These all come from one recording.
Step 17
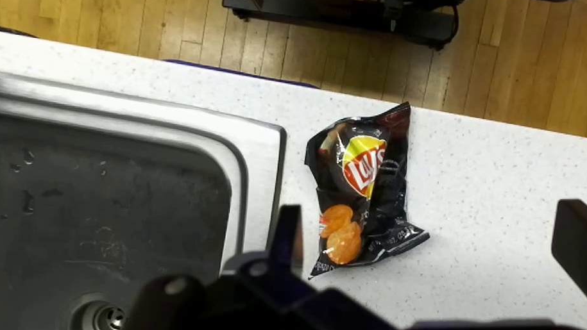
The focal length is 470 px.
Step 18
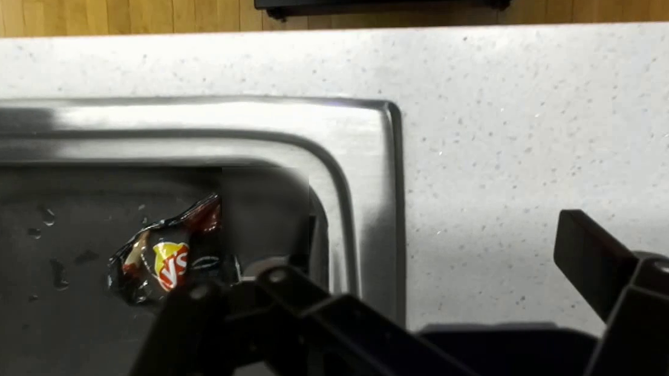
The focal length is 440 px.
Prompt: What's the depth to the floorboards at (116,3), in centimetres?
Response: 117.0 cm

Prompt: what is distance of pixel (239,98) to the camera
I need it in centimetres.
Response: 28.0 cm

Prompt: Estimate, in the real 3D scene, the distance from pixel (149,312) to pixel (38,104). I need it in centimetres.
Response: 23.9 cm

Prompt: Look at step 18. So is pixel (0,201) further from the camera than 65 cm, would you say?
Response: no

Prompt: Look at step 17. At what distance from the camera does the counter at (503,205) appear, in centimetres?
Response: 45.4 cm

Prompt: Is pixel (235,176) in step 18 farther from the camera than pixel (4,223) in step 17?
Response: no

